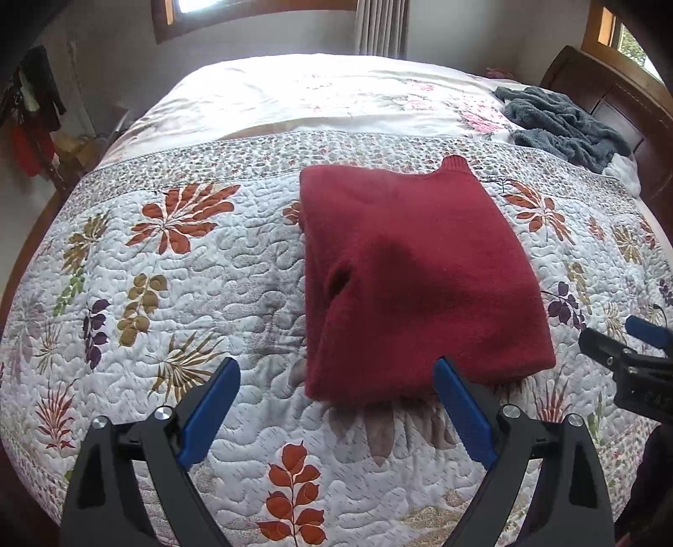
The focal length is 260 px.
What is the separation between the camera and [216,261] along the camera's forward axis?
0.269 m

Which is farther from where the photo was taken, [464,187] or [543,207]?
[543,207]

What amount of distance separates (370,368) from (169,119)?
2.775 feet

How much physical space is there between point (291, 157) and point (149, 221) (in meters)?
0.249

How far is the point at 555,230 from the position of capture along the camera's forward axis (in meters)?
0.296

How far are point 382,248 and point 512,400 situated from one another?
203 millimetres

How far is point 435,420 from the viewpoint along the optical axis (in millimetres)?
190

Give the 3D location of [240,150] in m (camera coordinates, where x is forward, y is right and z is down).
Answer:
(0.418, -0.182, -0.258)

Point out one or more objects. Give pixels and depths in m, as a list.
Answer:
- quilt (202, 295): 0.243 m

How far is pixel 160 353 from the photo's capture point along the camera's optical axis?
20.4 centimetres

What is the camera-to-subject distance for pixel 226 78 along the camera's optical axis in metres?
0.695

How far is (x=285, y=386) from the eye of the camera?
0.205 metres

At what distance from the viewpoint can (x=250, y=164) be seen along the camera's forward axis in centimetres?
38.4

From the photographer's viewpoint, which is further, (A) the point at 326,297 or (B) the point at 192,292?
(B) the point at 192,292

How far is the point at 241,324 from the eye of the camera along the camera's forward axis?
0.227 metres

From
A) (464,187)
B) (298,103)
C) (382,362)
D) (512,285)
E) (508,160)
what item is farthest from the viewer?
(298,103)

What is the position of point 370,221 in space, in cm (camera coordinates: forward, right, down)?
(21.5, 2.9, -5.5)

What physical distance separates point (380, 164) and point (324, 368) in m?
0.351
